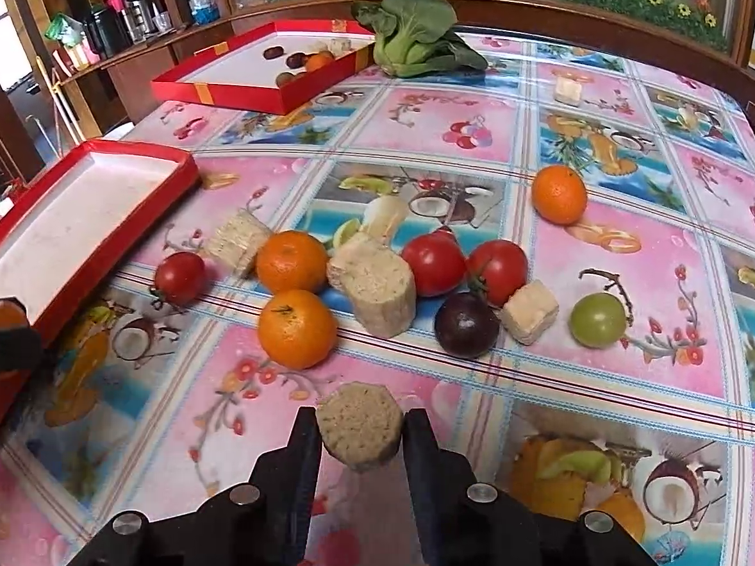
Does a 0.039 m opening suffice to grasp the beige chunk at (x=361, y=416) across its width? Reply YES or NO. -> YES.
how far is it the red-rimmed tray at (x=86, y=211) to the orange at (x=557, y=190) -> 0.378 m.
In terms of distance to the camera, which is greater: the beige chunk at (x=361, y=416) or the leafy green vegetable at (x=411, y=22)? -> The leafy green vegetable.
